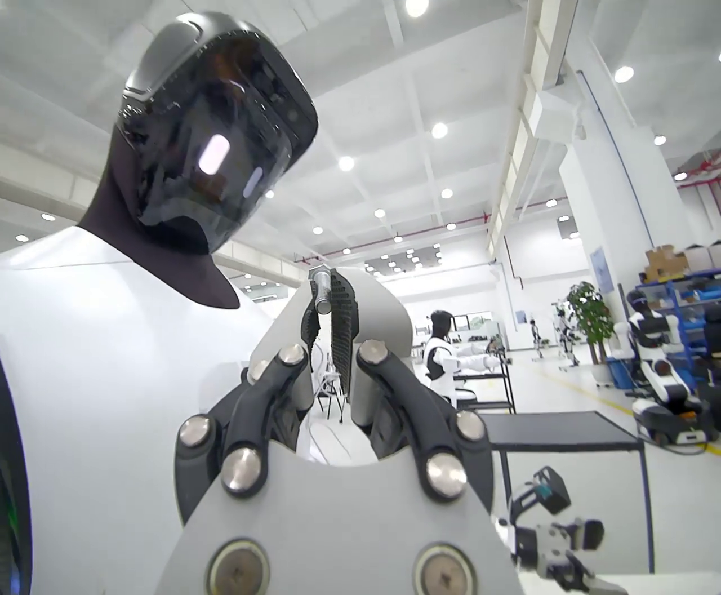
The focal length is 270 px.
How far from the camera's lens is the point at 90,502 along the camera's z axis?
126mm

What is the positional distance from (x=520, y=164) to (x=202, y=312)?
18.610 feet

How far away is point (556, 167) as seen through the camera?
15.607 ft

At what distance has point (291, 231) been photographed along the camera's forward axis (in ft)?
22.015

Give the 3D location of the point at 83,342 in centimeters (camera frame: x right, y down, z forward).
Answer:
(-16.1, 3.3, 16.1)

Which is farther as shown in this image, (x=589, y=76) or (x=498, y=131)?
(x=498, y=131)

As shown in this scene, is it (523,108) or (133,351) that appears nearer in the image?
(133,351)

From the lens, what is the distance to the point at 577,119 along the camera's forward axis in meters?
3.144

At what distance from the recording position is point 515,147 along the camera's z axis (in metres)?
4.516

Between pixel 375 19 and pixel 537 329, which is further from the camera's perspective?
pixel 537 329

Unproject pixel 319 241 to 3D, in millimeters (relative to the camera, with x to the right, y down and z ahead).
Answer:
(-747, -1273, 7388)

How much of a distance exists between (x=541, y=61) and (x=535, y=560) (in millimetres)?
4612

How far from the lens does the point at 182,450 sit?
0.065 m

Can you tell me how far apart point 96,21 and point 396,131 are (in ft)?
12.439

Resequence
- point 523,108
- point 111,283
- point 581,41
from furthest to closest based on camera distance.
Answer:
point 523,108, point 581,41, point 111,283

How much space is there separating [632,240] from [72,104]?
693.8 centimetres

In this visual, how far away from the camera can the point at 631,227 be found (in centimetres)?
299.5

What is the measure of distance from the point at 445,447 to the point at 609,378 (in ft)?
19.718

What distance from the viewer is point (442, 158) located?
4.944 metres

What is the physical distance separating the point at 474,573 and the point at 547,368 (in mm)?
6719

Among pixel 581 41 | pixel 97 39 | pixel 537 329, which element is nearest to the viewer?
pixel 97 39

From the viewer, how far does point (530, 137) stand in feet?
12.699

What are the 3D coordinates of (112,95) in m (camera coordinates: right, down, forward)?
(-2.763, -2.307, 3.028)
